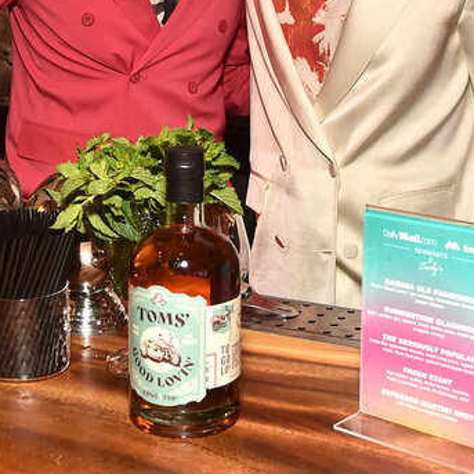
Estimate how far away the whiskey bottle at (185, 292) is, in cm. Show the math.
Endpoints: (185, 144), (183, 437)
Real size ≈ 28.2 cm
Size in the image = √((185 - 183)² + (437 - 144)²) = 293 px
Focal length ≈ 1130 px
Depth = focal length × real size / size in the image = 1130 × 28.2 / 293 = 108.8 cm
